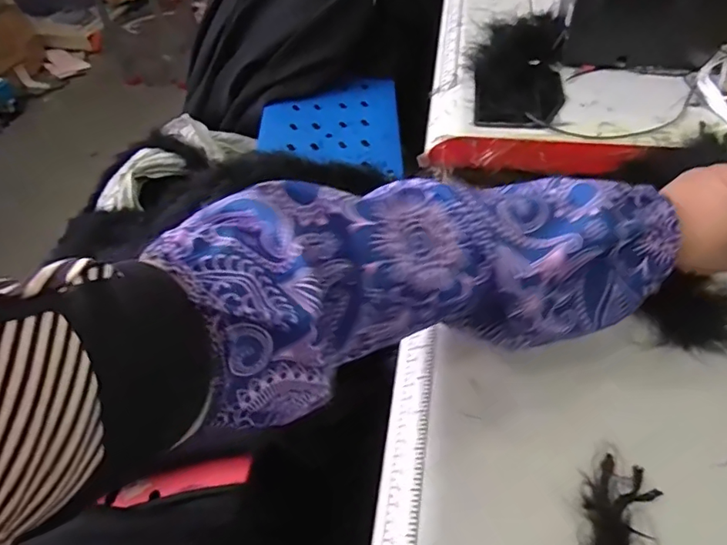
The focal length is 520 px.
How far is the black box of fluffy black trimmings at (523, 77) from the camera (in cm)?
59.2
